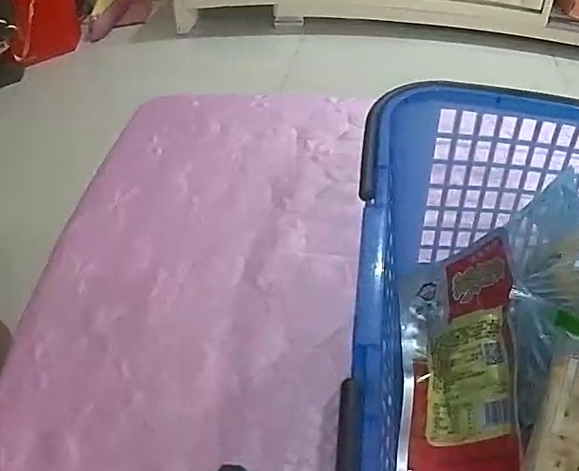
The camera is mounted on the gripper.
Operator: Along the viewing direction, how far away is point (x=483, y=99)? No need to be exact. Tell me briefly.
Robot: Approximately 10 in.
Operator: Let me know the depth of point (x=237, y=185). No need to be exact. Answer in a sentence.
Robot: It's roughly 16 in from the lens.
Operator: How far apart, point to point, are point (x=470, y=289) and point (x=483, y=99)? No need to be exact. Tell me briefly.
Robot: About 4 in, straight-line.
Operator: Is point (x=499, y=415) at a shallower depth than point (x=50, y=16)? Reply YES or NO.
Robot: YES.
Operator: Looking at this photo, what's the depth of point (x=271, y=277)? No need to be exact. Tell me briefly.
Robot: 13 in, roughly.
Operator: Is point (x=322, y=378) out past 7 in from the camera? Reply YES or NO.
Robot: YES.
